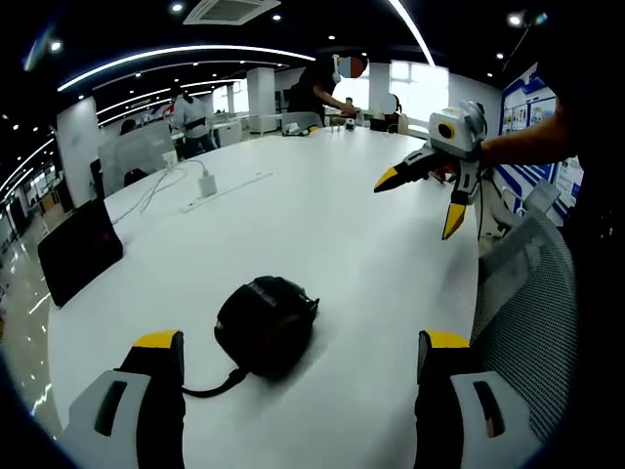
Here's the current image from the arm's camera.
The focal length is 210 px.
sensor-to-point at [160, 93] distance: 404.8 cm
3D distance between the point at [155, 101] and the point at [320, 150]: 727.6 cm
the point at [191, 219] depth from viewpoint: 40.7 cm
d_depth(the point at [295, 118], the point at [363, 210]): 92.0 cm
